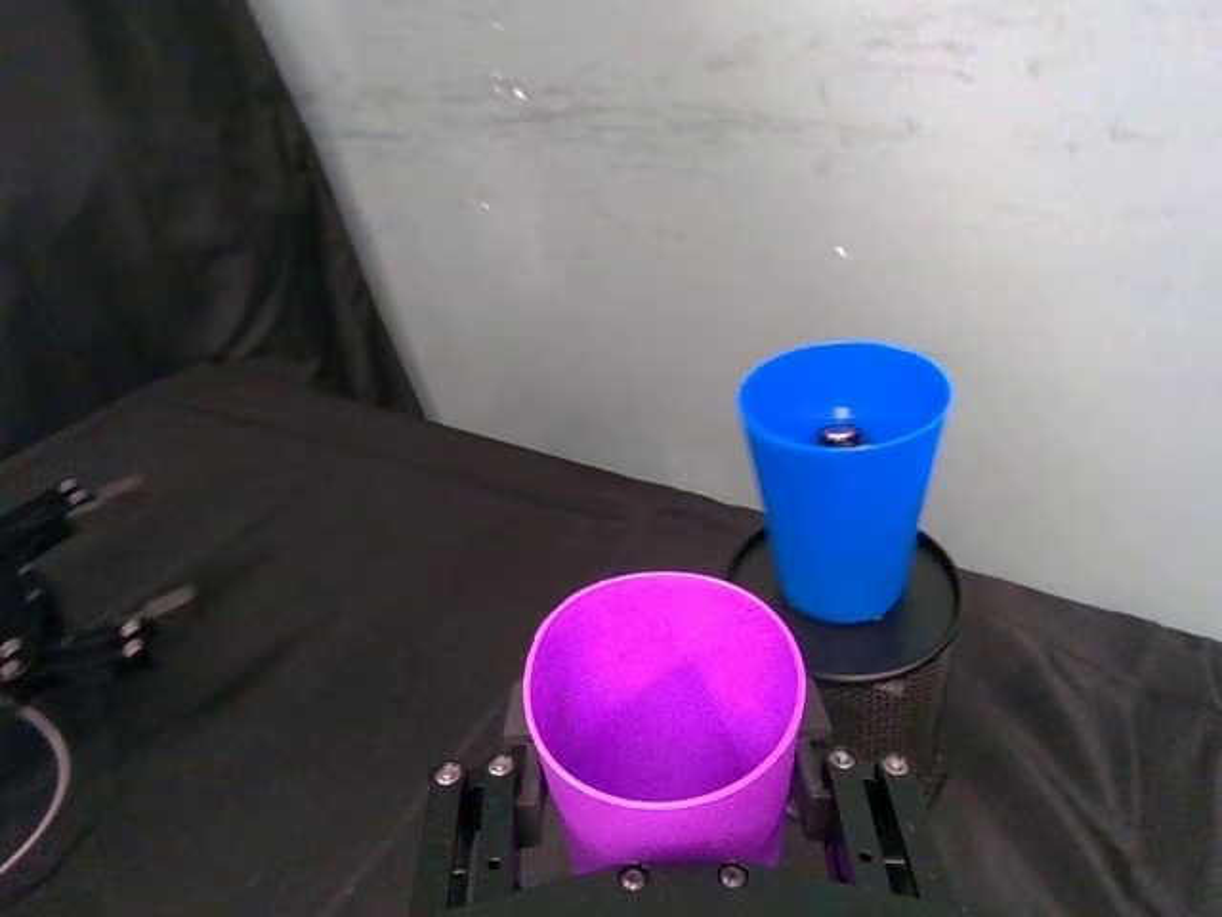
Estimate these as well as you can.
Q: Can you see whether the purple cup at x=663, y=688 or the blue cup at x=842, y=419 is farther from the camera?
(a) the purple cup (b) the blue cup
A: b
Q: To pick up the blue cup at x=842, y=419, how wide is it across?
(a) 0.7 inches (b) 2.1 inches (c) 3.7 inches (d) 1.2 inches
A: b
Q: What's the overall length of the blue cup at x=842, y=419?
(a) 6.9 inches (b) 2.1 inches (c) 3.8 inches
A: c
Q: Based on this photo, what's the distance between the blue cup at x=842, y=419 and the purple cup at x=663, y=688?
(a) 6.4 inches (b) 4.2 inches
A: a
